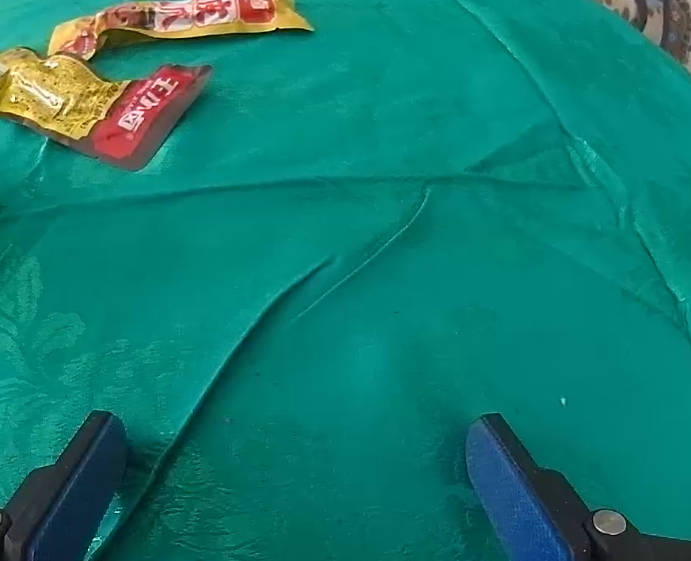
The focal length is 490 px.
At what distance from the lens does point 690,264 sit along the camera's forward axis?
166 mm

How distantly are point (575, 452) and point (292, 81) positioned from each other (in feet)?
0.655

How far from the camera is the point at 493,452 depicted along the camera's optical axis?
0.324ft

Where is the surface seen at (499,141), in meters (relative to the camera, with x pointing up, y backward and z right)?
(0.061, -0.203, 0.069)

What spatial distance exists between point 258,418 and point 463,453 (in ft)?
0.175

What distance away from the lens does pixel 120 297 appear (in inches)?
5.43

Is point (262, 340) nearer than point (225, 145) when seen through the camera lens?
Yes

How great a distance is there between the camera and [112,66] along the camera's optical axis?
23.1cm

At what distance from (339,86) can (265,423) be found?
0.550 feet

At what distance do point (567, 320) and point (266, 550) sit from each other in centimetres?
11.2

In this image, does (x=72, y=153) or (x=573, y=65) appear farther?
(x=573, y=65)

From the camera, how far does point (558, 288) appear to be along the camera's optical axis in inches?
6.03

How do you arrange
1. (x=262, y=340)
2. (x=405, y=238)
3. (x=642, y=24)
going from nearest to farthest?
(x=262, y=340)
(x=405, y=238)
(x=642, y=24)

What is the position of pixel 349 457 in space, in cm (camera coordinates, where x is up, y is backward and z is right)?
(-4.3, -11.4, 0.2)

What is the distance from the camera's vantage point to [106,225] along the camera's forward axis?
0.511 ft

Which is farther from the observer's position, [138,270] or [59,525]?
[138,270]

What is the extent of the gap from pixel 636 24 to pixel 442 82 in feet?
3.070

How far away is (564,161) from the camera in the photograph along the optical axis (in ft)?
0.654

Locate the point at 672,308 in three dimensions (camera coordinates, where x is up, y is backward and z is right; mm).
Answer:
(-9, -152, 123)

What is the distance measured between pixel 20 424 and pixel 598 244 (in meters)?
0.202

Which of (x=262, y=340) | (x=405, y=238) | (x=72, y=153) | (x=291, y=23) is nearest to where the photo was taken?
(x=262, y=340)

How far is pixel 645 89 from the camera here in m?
0.271

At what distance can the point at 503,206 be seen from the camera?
0.576 ft
